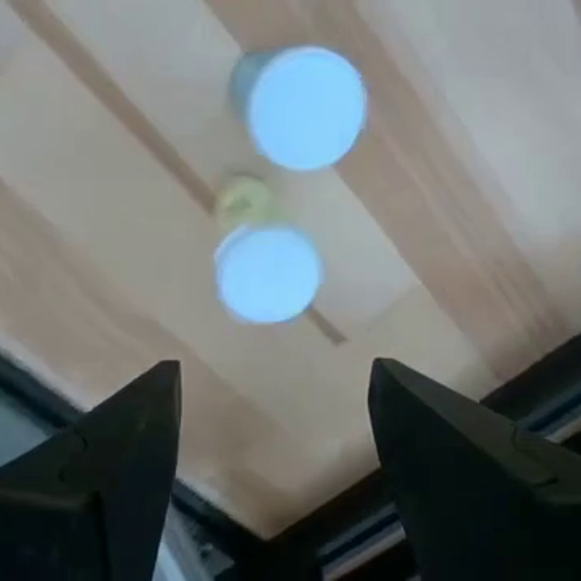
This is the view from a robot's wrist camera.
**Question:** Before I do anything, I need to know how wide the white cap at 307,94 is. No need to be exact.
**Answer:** Approximately 27 mm.

